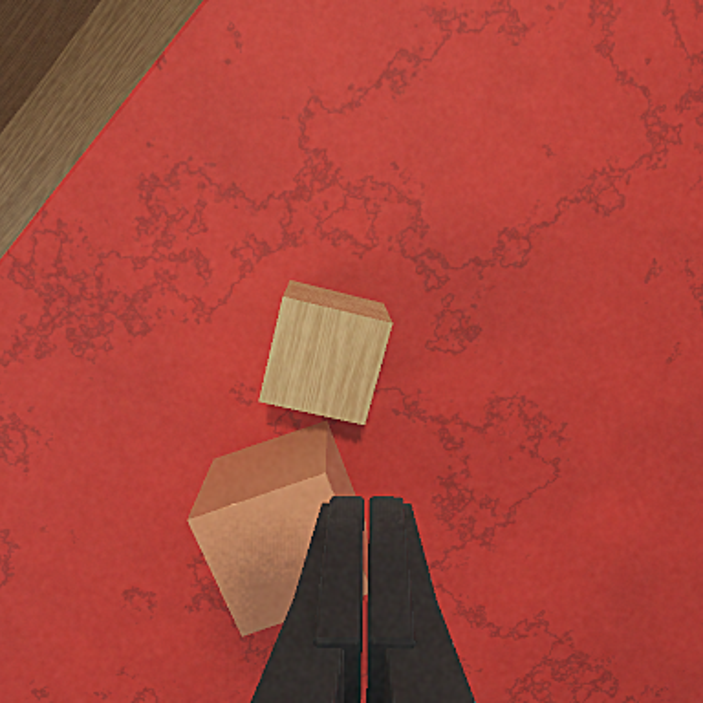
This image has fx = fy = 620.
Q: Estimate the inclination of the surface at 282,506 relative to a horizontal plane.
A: 0°
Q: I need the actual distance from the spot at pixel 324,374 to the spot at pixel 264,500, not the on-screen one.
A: 51 mm
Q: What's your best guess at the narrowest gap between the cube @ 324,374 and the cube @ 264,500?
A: 17 mm
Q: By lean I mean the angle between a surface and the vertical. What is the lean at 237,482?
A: 0°
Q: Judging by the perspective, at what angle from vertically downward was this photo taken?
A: 15°
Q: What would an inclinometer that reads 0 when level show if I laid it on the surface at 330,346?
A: 0°
